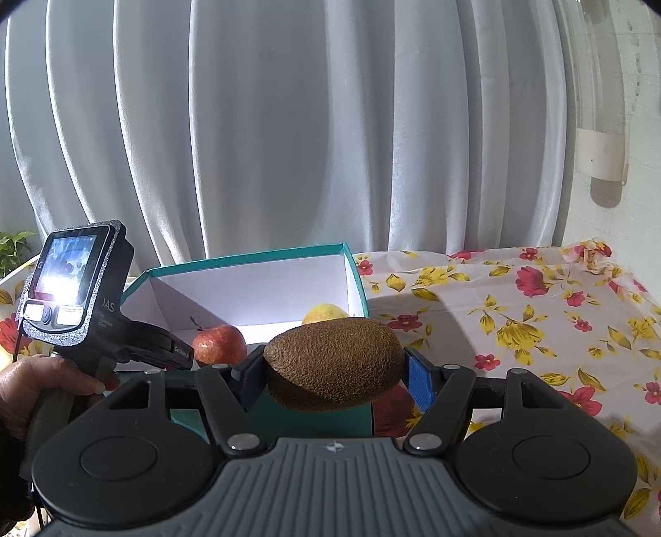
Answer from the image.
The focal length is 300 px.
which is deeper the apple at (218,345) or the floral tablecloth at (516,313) floral tablecloth
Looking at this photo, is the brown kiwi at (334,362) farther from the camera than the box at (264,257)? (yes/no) no
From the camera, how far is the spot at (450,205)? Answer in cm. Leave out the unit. 53.1
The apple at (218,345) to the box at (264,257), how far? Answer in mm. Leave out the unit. 127
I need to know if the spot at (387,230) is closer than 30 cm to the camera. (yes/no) no
